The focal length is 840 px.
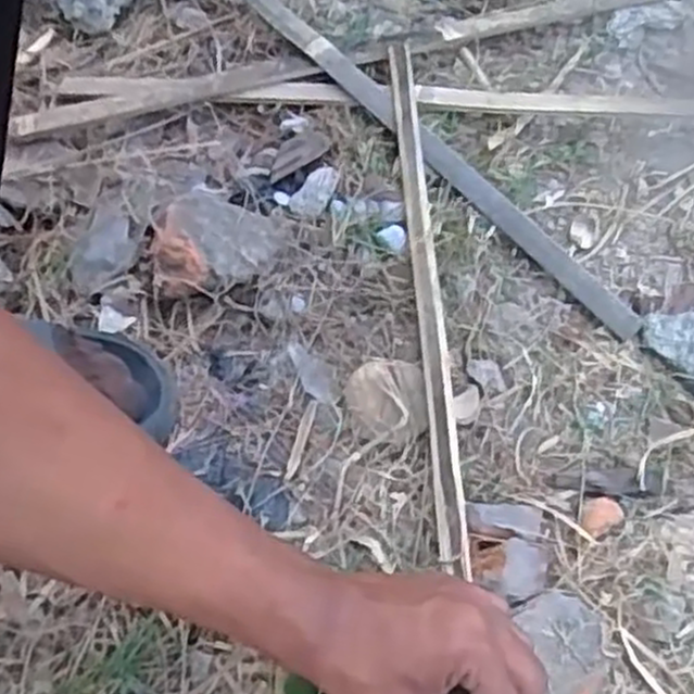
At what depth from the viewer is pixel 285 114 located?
638 millimetres

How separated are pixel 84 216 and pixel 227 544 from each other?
333 millimetres

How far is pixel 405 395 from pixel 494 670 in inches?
7.35

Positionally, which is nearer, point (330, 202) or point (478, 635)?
point (478, 635)

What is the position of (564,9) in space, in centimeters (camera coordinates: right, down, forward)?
(17.8, -27.5, 65.4)

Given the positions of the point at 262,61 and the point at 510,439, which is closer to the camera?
the point at 510,439

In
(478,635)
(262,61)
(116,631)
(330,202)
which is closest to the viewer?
(478,635)

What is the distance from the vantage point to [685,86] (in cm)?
62.9

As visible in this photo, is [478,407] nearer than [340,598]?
No

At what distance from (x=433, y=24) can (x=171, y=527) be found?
0.48m

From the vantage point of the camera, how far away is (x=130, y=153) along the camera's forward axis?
629mm

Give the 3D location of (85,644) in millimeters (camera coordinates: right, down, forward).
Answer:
(-136, 157, 470)

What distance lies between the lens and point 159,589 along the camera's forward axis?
35.3cm

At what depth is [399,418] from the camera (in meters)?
0.51

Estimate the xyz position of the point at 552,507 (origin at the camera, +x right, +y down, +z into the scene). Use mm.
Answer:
(123, 95, 490)

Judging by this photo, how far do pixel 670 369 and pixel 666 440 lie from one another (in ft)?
0.17

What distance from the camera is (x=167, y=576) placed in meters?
0.35

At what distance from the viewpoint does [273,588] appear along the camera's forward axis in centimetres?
37.2

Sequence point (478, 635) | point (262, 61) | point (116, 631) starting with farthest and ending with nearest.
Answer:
point (262, 61) > point (116, 631) > point (478, 635)

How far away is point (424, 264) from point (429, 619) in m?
0.24

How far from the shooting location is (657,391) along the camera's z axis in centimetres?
51.6

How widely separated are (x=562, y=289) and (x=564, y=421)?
10.0cm

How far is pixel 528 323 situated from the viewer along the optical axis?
1.785ft
